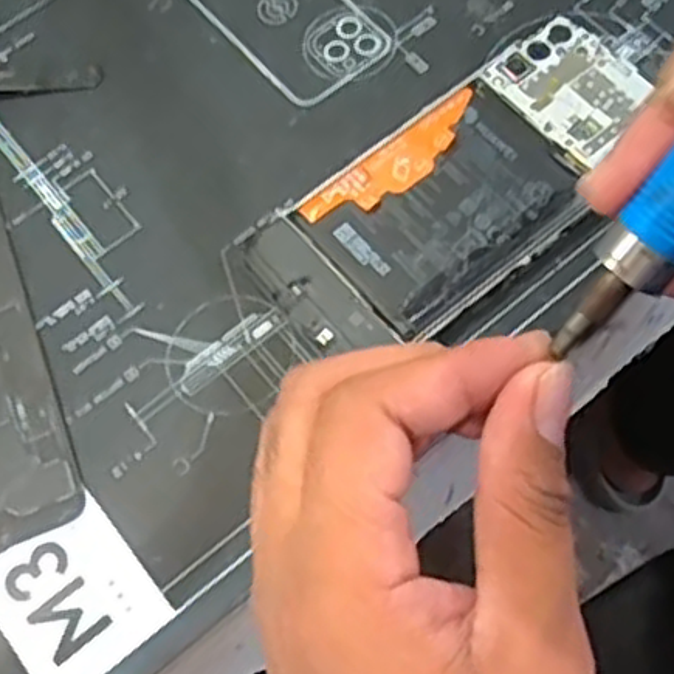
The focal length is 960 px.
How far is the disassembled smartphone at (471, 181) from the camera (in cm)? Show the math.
Edges: (309, 330), (649, 83)
Real size across the line of sight ≈ 14.7 cm
Size in pixels = √((649 − 309)² + (330 − 83)²) = 420 px
Depth = focal length × real size / size in pixels = 960 × 14.7 / 420 = 33.6 cm
